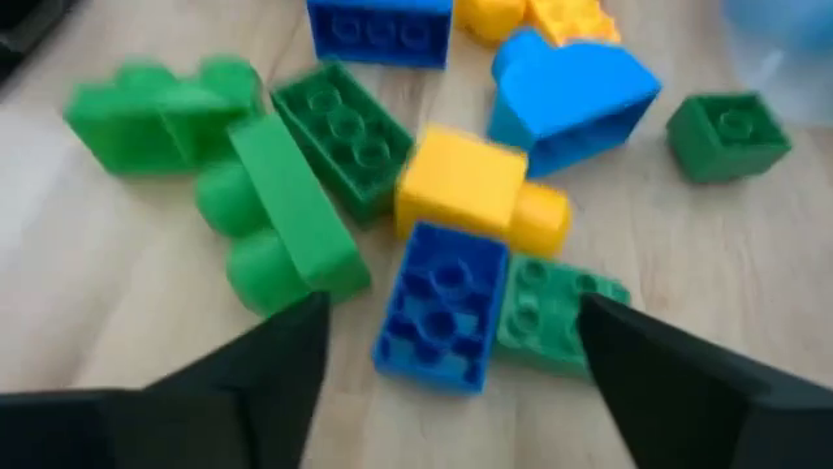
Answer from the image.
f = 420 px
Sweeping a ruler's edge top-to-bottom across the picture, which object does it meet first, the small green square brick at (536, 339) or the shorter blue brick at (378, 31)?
The shorter blue brick
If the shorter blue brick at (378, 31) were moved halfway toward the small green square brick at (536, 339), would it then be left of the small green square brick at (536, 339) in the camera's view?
Yes
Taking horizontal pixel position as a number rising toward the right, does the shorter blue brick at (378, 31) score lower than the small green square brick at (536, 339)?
Yes
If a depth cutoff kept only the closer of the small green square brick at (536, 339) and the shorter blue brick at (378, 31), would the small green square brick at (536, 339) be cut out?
No
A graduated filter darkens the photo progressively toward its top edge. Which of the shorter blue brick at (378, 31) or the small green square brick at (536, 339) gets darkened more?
The shorter blue brick
